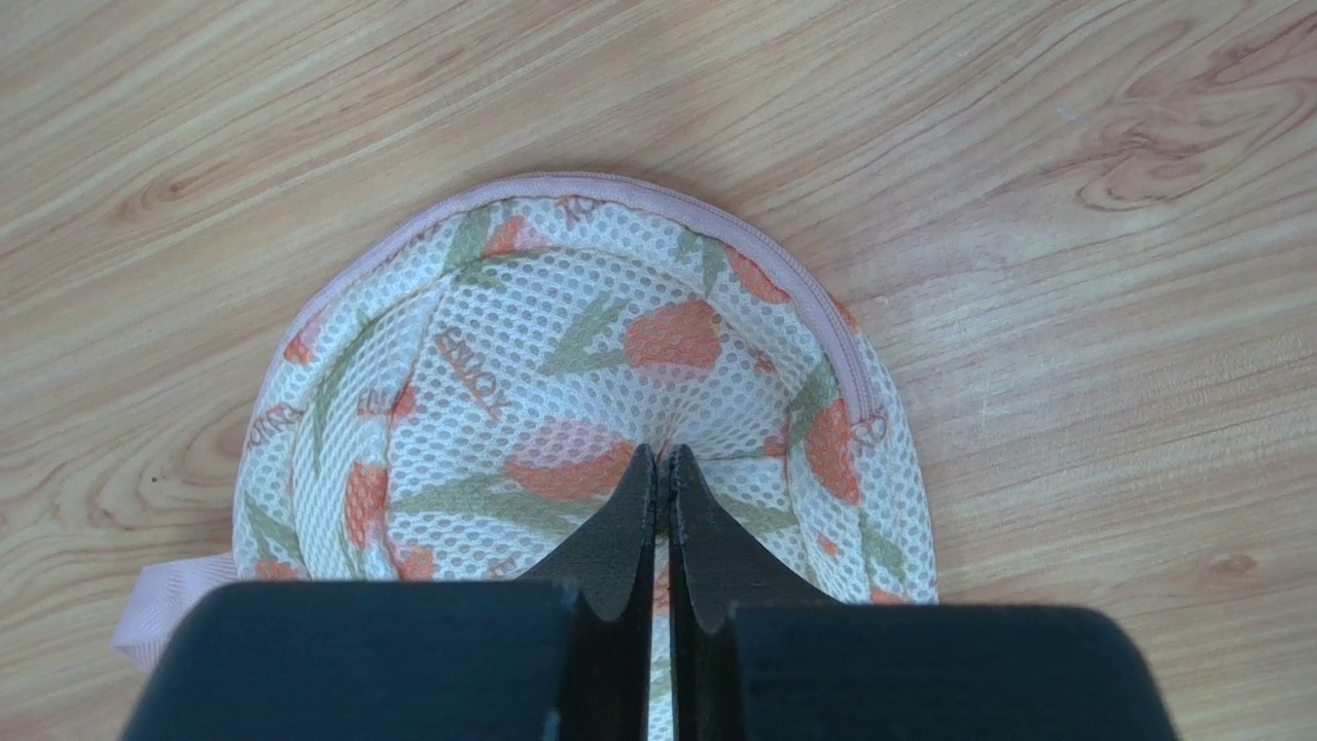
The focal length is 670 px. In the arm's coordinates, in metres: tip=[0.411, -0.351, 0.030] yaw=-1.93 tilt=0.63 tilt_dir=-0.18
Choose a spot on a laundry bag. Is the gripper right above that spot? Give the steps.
Laundry bag: at (578, 320)
Where the gripper would land: (675, 431)
Offset right in the image ≈ -0.021 m
Offset up in the image ≈ 0.030 m
Image right, in the arm's axes = (cos(yaw), sin(yaw)) = (cos(-1.93), sin(-1.93)) = (-0.352, -0.936)
Image up, in the arm's axes = (-sin(yaw), cos(yaw)) = (0.936, -0.352)
Move = offset right × image right + offset up × image up = -0.021 × (-0.352, -0.936) + 0.030 × (0.936, -0.352) = (0.035, 0.009) m
Goal = tip + move = (0.411, -0.351) + (0.035, 0.009) = (0.446, -0.342) m
Distance to move = √(0.035² + 0.009²) = 0.036 m
Lined up (within 0.02 m)? 0.036 ≥ 0.02, so no
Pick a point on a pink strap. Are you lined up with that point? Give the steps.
Pink strap: at (176, 583)
Where the gripper would land: (675, 431)
Offset right in the image ≈ -0.148 m
Offset up in the image ≈ -0.053 m
Image right, in the arm's axes = (cos(yaw), sin(yaw)) = (cos(-1.93), sin(-1.93)) = (-0.352, -0.936)
Image up, in the arm's axes = (-sin(yaw), cos(yaw)) = (0.936, -0.352)
Move = offset right × image right + offset up × image up = -0.148 × (-0.352, -0.936) + (-0.053) × (0.936, -0.352) = (0.002, 0.157) m
Goal = tip + move = (0.411, -0.351) + (0.002, 0.157) = (0.413, -0.194) m
Distance to move = √(0.002² + 0.157²) = 0.157 m
Lined up (within 0.02 m)? 0.157 ≥ 0.02, so no
